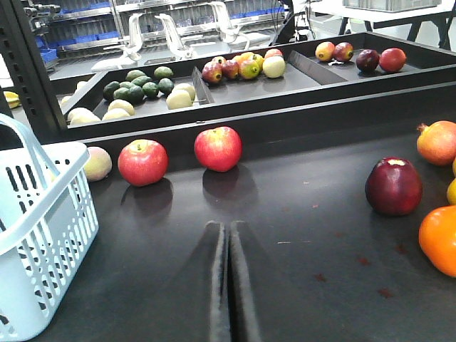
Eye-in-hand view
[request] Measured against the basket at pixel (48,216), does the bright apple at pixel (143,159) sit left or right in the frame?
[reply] right
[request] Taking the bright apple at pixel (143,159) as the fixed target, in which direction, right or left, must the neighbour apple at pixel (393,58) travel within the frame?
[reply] left
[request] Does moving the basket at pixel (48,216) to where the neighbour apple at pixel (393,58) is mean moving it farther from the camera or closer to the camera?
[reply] farther
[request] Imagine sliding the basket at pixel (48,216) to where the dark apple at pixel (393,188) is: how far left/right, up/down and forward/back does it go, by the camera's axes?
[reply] right: 0.456 m, up: 0.029 m, forward: 0.067 m
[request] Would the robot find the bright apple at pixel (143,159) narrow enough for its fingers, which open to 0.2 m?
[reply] yep
